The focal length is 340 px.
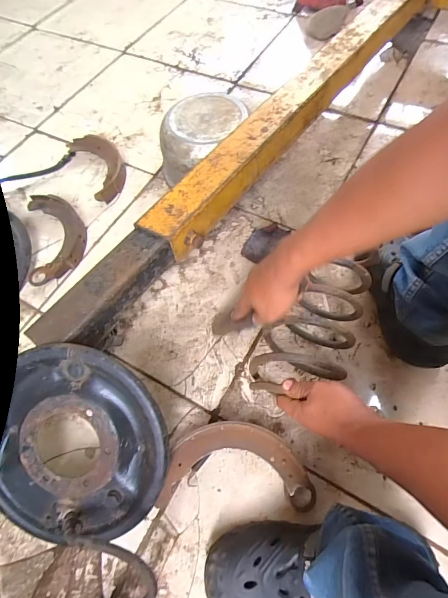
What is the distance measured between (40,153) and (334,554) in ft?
3.28

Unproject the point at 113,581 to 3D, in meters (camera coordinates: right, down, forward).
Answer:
(-0.150, 0.383, 0.466)

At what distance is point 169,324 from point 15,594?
0.43 m

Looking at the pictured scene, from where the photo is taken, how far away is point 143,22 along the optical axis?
42.40 inches

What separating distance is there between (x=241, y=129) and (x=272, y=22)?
2.518ft

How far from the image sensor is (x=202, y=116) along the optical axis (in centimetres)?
71.4

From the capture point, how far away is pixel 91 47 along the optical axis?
1.05 m

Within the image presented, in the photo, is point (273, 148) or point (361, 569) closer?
point (361, 569)

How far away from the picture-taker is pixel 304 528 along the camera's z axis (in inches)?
17.82

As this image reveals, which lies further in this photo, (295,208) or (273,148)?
(295,208)

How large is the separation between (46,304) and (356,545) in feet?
2.04

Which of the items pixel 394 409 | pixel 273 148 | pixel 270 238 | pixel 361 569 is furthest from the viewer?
pixel 270 238

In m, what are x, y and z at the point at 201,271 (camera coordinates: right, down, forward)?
(-0.045, -0.055, 0.683)

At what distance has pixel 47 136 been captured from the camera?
88.8 cm

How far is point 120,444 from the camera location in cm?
44.9

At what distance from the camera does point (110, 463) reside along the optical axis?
0.46 m

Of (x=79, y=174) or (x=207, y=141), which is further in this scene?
(x=79, y=174)

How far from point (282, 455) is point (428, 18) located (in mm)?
1324

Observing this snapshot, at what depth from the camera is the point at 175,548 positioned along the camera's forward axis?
1.570 feet

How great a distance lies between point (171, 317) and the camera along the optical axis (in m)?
0.64

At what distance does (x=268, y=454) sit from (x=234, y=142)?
51.8cm

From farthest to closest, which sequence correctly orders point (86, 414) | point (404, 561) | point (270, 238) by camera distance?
1. point (270, 238)
2. point (86, 414)
3. point (404, 561)

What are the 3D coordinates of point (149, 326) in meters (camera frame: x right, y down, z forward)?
(-0.138, 0.050, 0.635)
